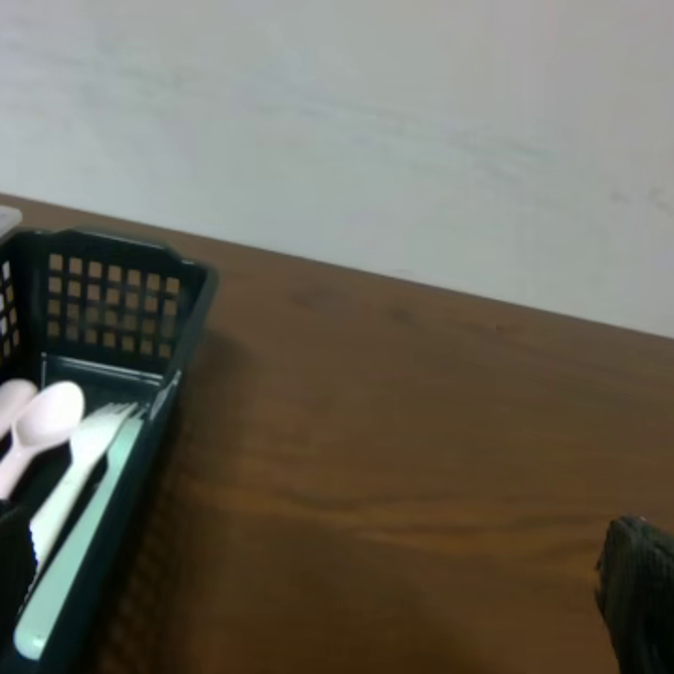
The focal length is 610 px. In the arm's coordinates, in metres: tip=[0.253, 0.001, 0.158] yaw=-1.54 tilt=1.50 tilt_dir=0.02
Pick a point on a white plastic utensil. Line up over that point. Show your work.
White plastic utensil: at (47, 422)
Where the gripper would land: below the picture
Gap right in the picture ≈ -0.121 m
Gap up in the picture ≈ 0.189 m
Picture right, in the arm's axes = (cos(yaw), sin(yaw)) = (cos(-1.54), sin(-1.54)) = (0.031, -1.000)
Picture up, in the arm's axes = (-sin(yaw), cos(yaw)) = (1.000, 0.031)
Move = gap right × picture right + gap up × picture up = -0.121 × (0.031, -1.000) + 0.189 × (1.000, 0.031) = (0.185, 0.127) m
Target = tip + move = (0.253, 0.001) + (0.185, 0.127) = (0.438, 0.128) m
Distance to move = √(0.185² + 0.127²) = 0.224 m
Already lined up (within 0.02 m)? 0.224 ≥ 0.02, so no
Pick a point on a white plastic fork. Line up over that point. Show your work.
White plastic fork: at (94, 437)
Where the gripper would land: below the picture
Gap right in the picture ≈ -0.095 m
Gap up in the picture ≈ 0.182 m
Picture right, in the arm's axes = (cos(yaw), sin(yaw)) = (cos(-1.54), sin(-1.54)) = (0.031, -1.000)
Picture up, in the arm's axes = (-sin(yaw), cos(yaw)) = (1.000, 0.031)
Move = gap right × picture right + gap up × picture up = -0.095 × (0.031, -1.000) + 0.182 × (1.000, 0.031) = (0.179, 0.101) m
Target = tip + move = (0.253, 0.001) + (0.179, 0.101) = (0.432, 0.102) m
Distance to move = √(0.179² + 0.101²) = 0.206 m
Already lined up (within 0.02 m)? 0.206 ≥ 0.02, so no
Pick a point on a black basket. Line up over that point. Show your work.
Black basket: at (73, 306)
Where the gripper would land: below the picture
Gap right in the picture ≈ -0.135 m
Gap up in the picture ≈ 0.267 m
Picture right, in the arm's axes = (cos(yaw), sin(yaw)) = (cos(-1.54), sin(-1.54)) = (0.031, -1.000)
Picture up, in the arm's axes = (-sin(yaw), cos(yaw)) = (1.000, 0.031)
Move = gap right × picture right + gap up × picture up = -0.135 × (0.031, -1.000) + 0.267 × (1.000, 0.031) = (0.263, 0.143) m
Target = tip + move = (0.253, 0.001) + (0.263, 0.143) = (0.516, 0.144) m
Distance to move = √(0.263² + 0.143²) = 0.299 m
Already lined up (within 0.02 m)? 0.299 ≥ 0.02, so no
